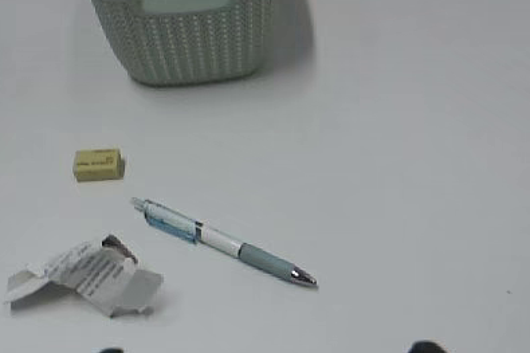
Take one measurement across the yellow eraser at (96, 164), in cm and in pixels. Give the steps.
Actual size ≈ 3.4 cm
Endpoints: (74, 166), (121, 163)
Size in the image = √((121 - 74)² + (166 - 163)²) = 47 px
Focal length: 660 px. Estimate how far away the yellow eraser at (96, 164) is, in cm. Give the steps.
Distance from the camera = focal length × actual size / size in the image = 660 × 3.4 / 47 = 47.7 cm
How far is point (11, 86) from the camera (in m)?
0.556
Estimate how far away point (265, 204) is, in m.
0.465
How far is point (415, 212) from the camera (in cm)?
45.6
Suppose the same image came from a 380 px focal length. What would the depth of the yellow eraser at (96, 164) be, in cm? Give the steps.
Distance from the camera = focal length × actual size / size in the image = 380 × 3.4 / 47 = 27.5 cm
